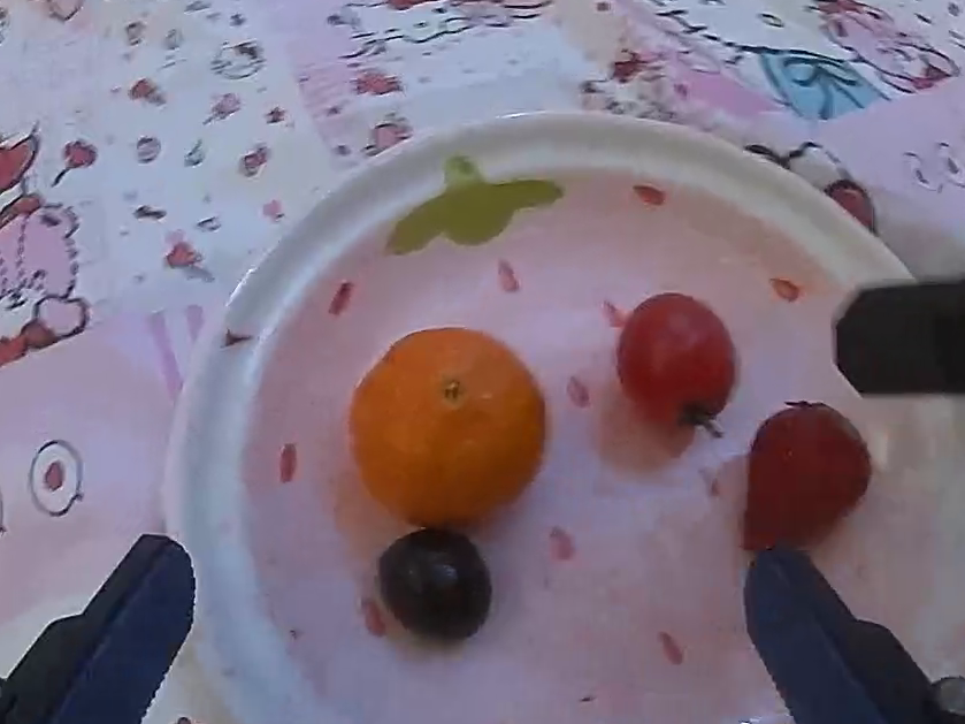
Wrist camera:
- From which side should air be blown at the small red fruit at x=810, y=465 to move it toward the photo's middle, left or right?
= right
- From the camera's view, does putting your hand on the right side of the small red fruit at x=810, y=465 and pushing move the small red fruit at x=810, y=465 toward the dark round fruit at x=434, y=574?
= yes
